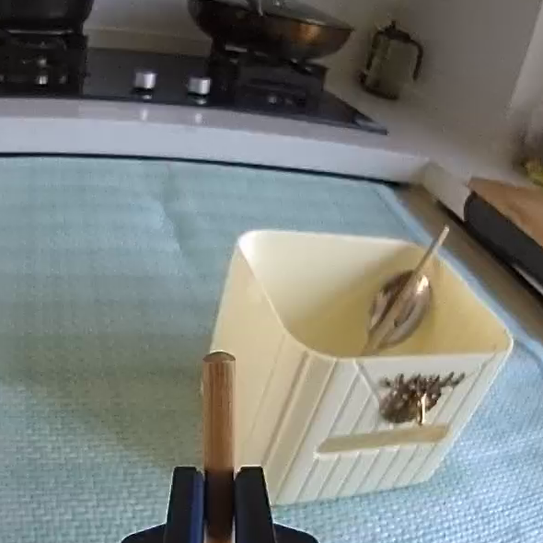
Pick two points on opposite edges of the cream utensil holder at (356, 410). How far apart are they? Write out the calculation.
True span ≈ 17.7 cm
Edges: (347, 234), (382, 491)
Span in pixels = √((382 - 347)² + (491 - 234)²) = 259 px
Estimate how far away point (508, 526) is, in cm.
36.2
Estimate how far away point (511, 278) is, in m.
0.699
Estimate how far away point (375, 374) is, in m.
0.283
